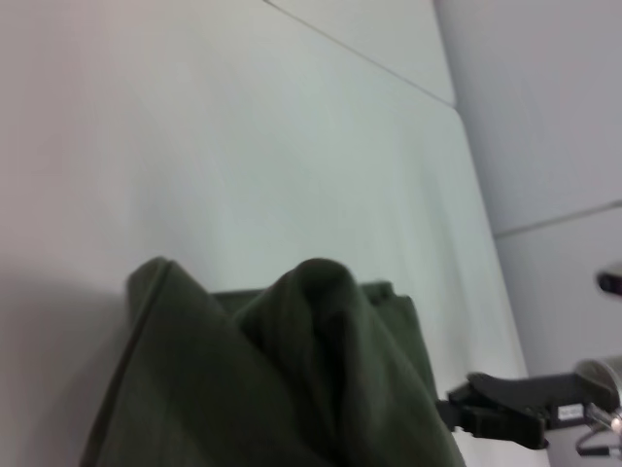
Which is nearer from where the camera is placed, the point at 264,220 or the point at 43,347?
the point at 43,347

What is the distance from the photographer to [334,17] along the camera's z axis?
631 mm

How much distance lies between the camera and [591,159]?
831mm

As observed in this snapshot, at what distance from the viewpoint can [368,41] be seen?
2.288 feet

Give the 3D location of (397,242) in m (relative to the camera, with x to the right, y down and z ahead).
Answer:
(0.098, 0.005, 0.619)

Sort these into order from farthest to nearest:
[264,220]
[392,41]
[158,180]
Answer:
[392,41], [264,220], [158,180]

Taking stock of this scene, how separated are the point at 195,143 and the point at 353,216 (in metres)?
0.199

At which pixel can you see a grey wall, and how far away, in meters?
(544, 117), 0.864 meters

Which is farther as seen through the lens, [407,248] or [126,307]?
[407,248]

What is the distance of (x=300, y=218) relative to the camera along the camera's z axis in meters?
0.480

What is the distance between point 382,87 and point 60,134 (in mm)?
454

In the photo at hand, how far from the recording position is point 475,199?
0.875 m

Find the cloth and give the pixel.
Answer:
[394,389]

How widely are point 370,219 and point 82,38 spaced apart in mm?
321

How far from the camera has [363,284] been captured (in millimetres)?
533

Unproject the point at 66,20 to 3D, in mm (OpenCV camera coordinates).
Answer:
(-135, -123, 340)

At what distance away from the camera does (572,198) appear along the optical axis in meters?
0.847

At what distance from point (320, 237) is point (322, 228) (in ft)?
0.034

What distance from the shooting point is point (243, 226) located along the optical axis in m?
0.419
